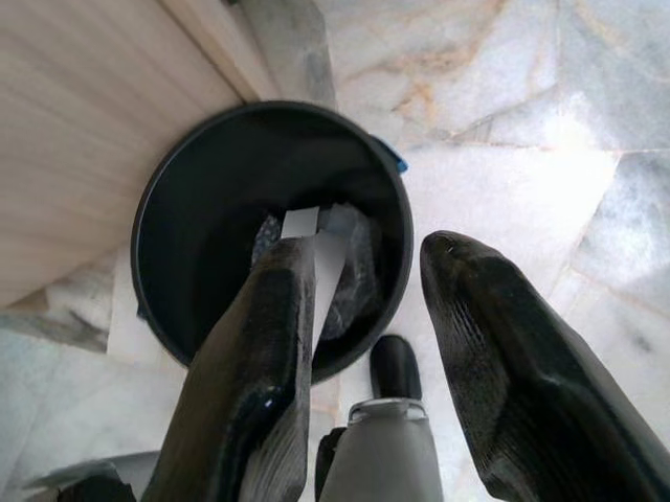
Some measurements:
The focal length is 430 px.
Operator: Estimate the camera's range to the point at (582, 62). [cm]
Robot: 66.0 cm, roughly.
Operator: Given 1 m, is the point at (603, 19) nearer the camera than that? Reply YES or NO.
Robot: YES
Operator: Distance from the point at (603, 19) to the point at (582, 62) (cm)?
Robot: 7.6 cm
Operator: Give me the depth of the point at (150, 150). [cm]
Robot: 46.8 cm from the camera.
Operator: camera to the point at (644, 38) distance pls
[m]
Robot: It's roughly 0.649 m from the lens.
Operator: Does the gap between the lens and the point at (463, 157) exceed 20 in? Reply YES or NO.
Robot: YES
